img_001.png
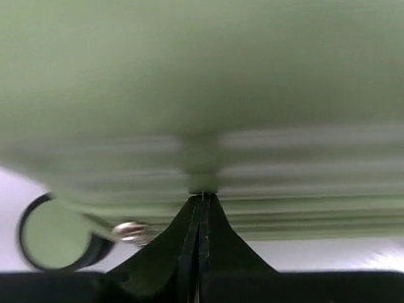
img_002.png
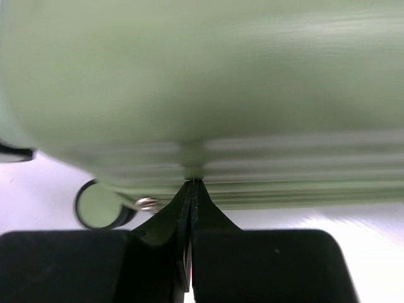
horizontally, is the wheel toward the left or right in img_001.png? left
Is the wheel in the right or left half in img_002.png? left
